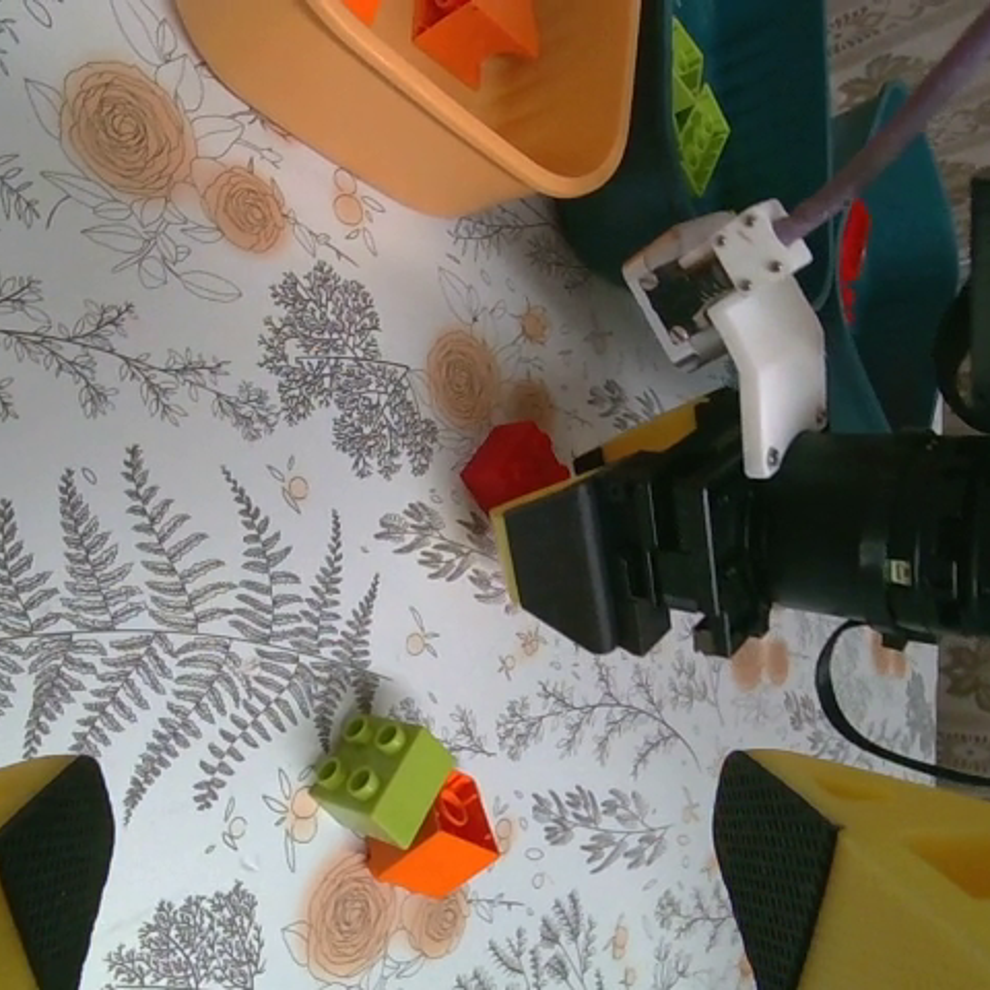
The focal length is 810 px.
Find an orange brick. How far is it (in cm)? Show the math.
Location: (456, 846)
Edges: (392, 883), (484, 809)
Span in the image = √((484 − 392)² + (883 − 809)²) = 118 px
Physical span ≈ 4.0 cm
Depth = focal length × physical span ÷ span in the image = 810 × 4.0 ÷ 118 = 27.5 cm
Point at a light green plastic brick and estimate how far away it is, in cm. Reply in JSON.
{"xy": [704, 139], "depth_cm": 43.5}
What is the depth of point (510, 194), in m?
0.269
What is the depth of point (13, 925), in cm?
7.3
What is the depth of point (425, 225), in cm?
31.0
